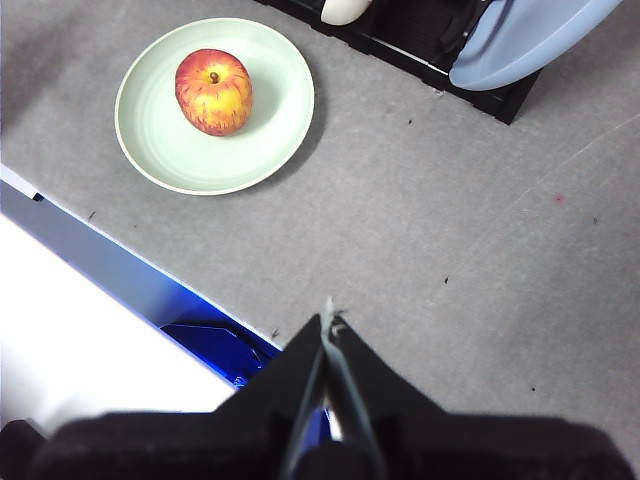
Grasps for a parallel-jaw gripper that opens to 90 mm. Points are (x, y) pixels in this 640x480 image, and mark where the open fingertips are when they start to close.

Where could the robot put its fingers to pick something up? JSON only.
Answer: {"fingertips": [[174, 117], [260, 78]]}

